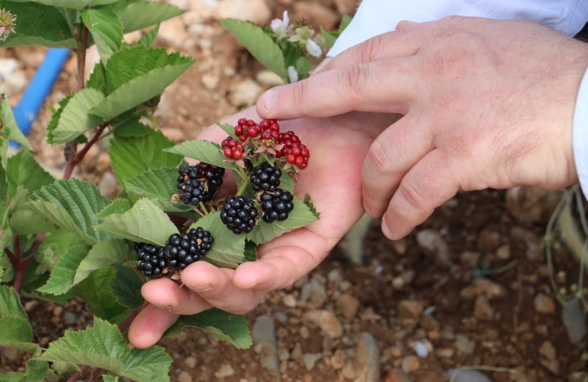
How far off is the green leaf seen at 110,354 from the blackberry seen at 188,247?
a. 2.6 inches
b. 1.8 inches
a. 2.6 inches
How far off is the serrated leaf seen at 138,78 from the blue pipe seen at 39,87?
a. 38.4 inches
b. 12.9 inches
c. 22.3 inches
b. 12.9 inches
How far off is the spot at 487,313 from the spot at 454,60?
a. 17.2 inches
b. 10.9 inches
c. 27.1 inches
b. 10.9 inches
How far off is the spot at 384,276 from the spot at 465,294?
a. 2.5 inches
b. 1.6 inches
a. 2.5 inches
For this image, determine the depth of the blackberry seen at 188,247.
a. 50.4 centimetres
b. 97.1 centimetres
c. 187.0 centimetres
a. 50.4 centimetres
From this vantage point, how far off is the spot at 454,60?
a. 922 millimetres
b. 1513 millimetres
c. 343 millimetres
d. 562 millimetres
d. 562 millimetres
